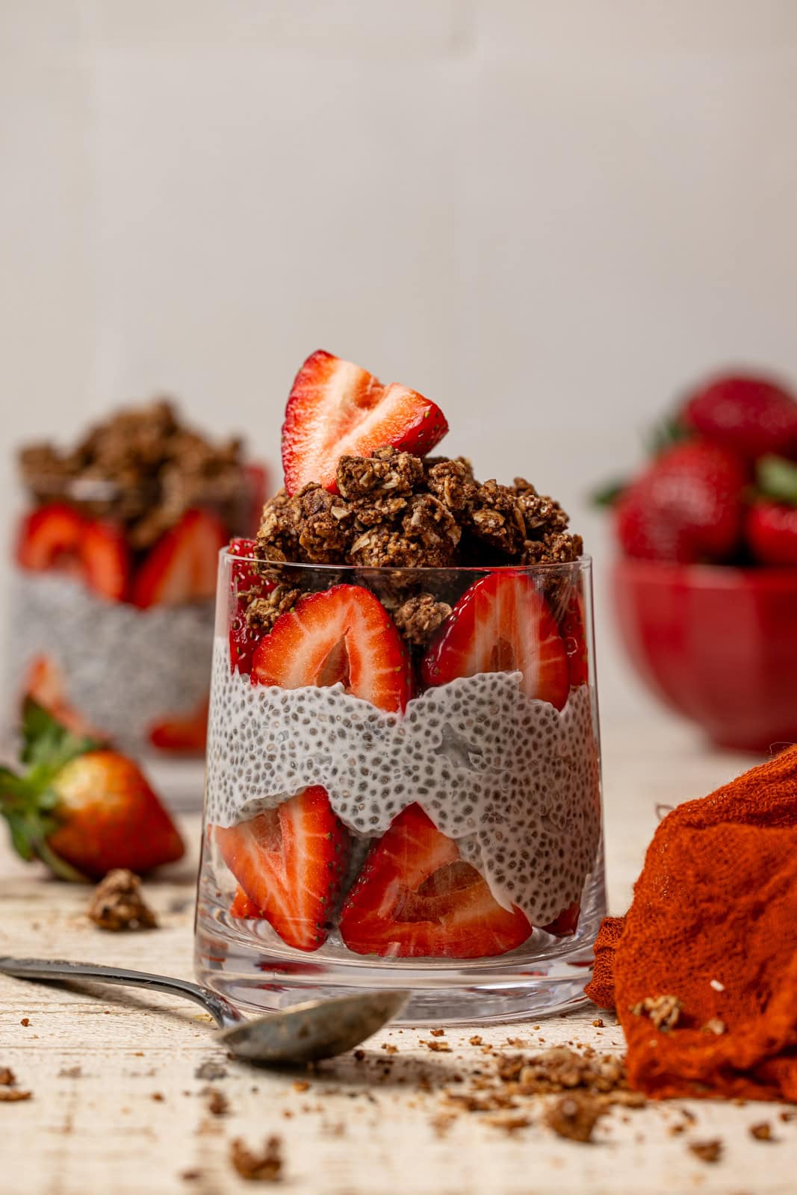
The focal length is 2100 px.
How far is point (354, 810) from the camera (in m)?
0.391
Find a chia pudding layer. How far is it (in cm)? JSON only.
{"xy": [424, 762], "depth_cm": 39.1}
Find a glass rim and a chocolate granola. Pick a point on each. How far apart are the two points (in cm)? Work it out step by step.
Glass rim: pixel (408, 569), depth ≈ 38.8 cm
Chocolate granola: pixel (414, 517), depth ≈ 39.3 cm
Difference across the image ≈ 1.0 cm
Depth difference = 39.3 − 38.8 = 0.5 cm
Distance = √(difference across the image² + depth difference²) = √(1.0² + 0.5²) = 1.1 cm
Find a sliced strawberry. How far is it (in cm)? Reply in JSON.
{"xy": [426, 900], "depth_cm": 39.1}
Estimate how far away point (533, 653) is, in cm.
39.8
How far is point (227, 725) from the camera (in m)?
0.412
